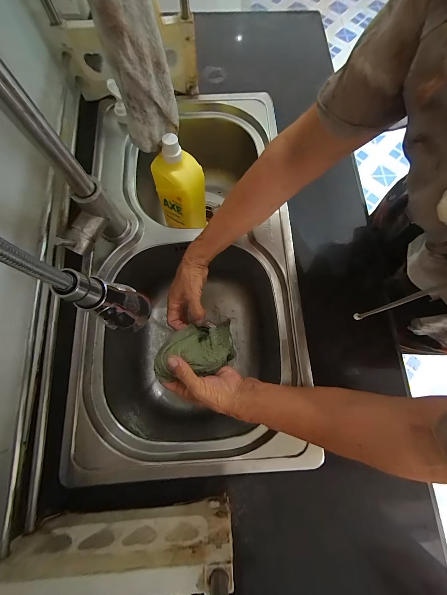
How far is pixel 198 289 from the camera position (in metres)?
0.41

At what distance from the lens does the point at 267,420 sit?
32.2 cm

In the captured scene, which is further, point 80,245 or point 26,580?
point 80,245

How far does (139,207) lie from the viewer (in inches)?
19.10

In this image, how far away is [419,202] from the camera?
25.2 centimetres

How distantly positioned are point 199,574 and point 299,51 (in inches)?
39.49

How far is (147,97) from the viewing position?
342 mm

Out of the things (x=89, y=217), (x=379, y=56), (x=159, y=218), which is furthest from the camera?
(x=159, y=218)

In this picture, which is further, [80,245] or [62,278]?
[80,245]

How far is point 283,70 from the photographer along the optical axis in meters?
0.66

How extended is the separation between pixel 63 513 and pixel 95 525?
6.5 centimetres

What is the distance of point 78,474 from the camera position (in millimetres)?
340

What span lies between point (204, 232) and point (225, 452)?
13.19 inches

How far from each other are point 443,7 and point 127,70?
1.018ft

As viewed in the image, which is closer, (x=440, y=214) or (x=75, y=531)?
(x=440, y=214)

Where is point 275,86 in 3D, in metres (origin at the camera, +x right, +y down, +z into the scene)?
(0.143, -0.585, 0.678)

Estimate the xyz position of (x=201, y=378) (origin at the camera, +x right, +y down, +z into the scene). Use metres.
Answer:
(-0.030, 0.113, 0.342)

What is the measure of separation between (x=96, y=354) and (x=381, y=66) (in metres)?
0.49

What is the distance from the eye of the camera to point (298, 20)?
0.61m

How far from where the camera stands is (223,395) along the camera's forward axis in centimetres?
34.5

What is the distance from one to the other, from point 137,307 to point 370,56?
310 mm

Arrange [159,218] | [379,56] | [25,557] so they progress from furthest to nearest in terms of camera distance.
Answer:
[159,218] → [25,557] → [379,56]

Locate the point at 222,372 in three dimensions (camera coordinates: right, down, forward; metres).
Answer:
(-0.002, 0.115, 0.374)
